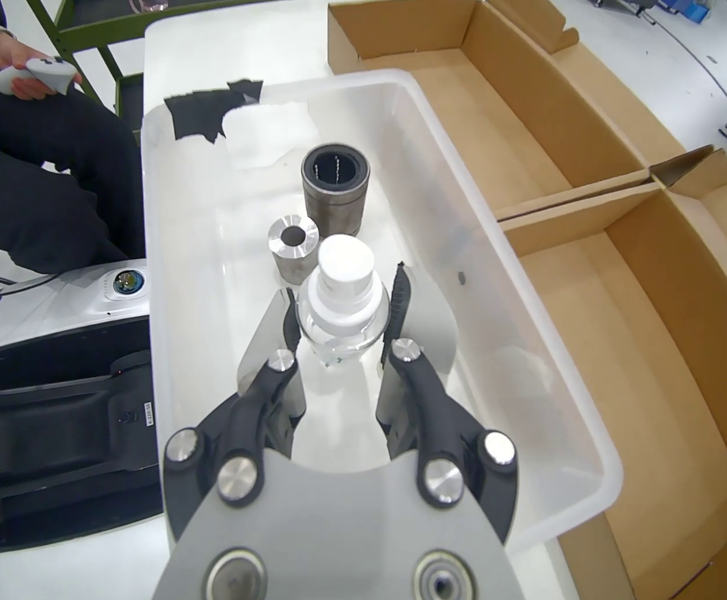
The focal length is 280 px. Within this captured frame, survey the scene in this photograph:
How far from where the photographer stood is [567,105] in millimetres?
279

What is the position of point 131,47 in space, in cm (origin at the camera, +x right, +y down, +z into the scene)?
(-109.4, -118.8, 108.9)

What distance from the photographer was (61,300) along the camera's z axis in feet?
1.406

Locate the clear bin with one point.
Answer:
(472,186)

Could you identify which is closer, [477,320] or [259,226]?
[477,320]

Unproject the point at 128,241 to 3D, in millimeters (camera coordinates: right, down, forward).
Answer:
(-481, -119, 523)

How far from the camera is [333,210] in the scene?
20.5 cm

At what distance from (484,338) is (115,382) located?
64.1 cm

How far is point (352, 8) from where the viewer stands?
0.946 feet

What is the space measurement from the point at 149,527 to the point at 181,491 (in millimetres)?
464

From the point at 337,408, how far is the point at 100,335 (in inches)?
19.68

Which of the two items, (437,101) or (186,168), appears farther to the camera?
(437,101)

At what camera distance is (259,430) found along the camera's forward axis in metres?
0.068

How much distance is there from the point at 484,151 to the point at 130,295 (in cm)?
57.9

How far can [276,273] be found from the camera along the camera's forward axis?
0.239m

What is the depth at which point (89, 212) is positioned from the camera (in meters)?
0.429

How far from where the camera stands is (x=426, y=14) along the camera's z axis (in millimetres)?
319

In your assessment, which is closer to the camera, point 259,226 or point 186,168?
point 186,168
